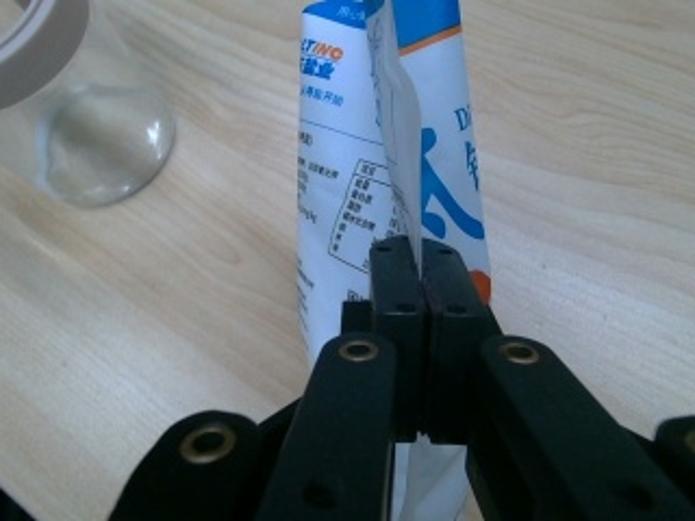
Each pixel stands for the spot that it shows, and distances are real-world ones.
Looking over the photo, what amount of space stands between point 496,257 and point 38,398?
0.217m

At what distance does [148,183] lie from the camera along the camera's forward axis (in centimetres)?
24.9

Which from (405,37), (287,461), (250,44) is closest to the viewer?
(287,461)

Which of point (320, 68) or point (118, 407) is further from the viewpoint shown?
point (118, 407)

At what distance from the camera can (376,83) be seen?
4.87 inches

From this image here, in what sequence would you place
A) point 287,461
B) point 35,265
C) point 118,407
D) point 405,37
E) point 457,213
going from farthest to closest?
1. point 35,265
2. point 118,407
3. point 457,213
4. point 405,37
5. point 287,461

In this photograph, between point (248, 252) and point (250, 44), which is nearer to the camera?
point (248, 252)

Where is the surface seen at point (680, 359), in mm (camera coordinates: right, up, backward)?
(142, -42, -192)

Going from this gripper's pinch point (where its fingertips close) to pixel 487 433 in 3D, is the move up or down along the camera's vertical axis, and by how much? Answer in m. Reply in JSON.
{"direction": "down", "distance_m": 0.020}

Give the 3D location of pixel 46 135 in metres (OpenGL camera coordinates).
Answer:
(-0.120, 0.050, -0.194)

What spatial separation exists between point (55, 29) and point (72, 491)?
18.2 centimetres

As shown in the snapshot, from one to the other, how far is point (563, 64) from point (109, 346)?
26.9cm

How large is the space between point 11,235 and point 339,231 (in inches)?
7.67

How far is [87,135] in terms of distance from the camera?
0.206 m

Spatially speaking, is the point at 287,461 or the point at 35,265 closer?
the point at 287,461

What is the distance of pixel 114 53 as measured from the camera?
0.677 ft

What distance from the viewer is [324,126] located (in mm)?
142

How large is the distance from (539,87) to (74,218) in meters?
0.250

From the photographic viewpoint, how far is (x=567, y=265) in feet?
0.693

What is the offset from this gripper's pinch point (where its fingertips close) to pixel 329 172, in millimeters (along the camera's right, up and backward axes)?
(-20, 34, -35)

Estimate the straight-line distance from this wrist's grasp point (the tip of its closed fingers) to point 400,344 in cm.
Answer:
3.3

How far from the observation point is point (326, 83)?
0.137 metres

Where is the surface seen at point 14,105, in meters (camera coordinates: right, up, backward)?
(-0.120, 0.056, -0.175)

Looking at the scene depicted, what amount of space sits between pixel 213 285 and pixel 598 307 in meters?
0.176

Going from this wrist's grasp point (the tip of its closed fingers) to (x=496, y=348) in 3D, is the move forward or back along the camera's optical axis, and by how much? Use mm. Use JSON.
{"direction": "back", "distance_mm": 39}

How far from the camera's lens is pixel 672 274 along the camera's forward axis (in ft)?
0.671

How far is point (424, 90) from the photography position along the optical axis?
111 millimetres
